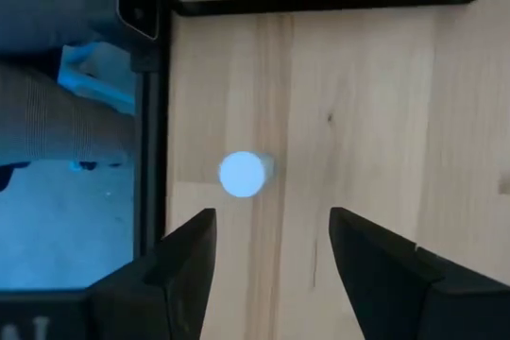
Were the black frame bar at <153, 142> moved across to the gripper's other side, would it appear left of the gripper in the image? No.
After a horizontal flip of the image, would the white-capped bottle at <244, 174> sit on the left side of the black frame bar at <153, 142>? Yes.
